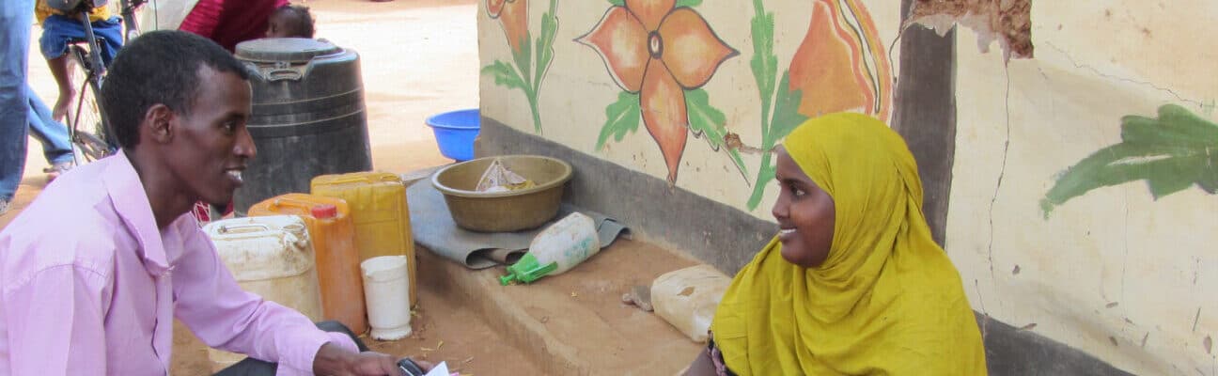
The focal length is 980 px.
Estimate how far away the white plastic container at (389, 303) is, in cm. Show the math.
Edge pixels: (382, 255), (394, 340)
Physical span ~ 32.9 cm
Span in the image = sqrt((394 - 382)**2 + (340 - 255)**2) = 86 px
Depth = focal length * physical span / span in the image = 980 * 32.9 / 86 = 374.9 cm
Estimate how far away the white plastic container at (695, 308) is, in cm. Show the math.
Edge pixels: (710, 266), (682, 333)
Physical span ~ 25.0 cm
Span in the image = sqrt((710 - 682)**2 + (333 - 266)**2) = 73 px
Depth = focal length * physical span / span in the image = 980 * 25.0 / 73 = 335.6 cm
